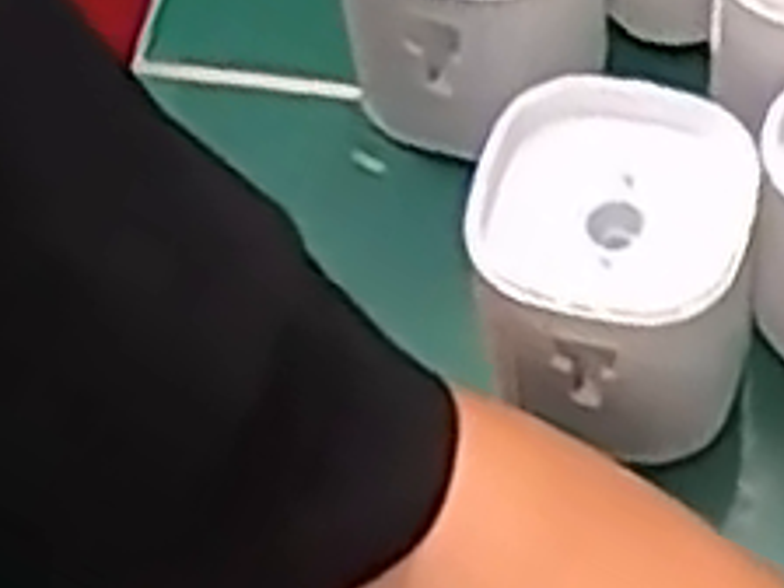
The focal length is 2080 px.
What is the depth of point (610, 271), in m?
0.41
